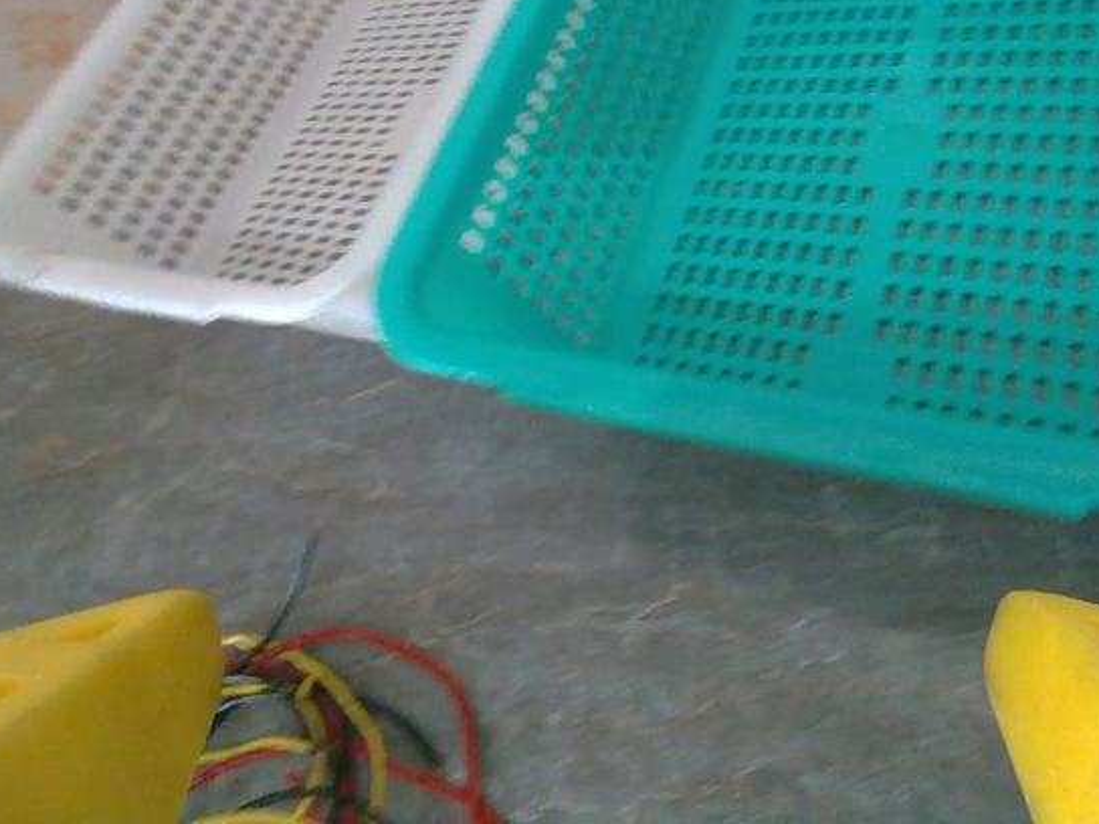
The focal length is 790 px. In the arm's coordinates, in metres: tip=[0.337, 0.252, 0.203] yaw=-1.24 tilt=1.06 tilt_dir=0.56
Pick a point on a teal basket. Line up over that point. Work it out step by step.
Teal basket: at (839, 166)
Spot straight below the gripper: (826, 748)
Offset right in the image ≈ 0.038 m
Offset up in the image ≈ 0.218 m
Image right, in the arm's axes = (cos(yaw), sin(yaw)) = (cos(-1.24), sin(-1.24)) = (0.325, -0.946)
Image up, in the arm's axes = (-sin(yaw), cos(yaw)) = (0.946, 0.325)
Move = offset right * image right + offset up * image up = 0.038 * (0.325, -0.946) + 0.218 * (0.946, 0.325) = (0.219, 0.035) m
Goal = tip + move = (0.337, 0.252) + (0.219, 0.035) = (0.556, 0.287) m
Distance to move = sqrt(0.219^2 + 0.035^2) = 0.222 m
Lined up before the move (within 0.02 m)? 0.222 >= 0.02, so no
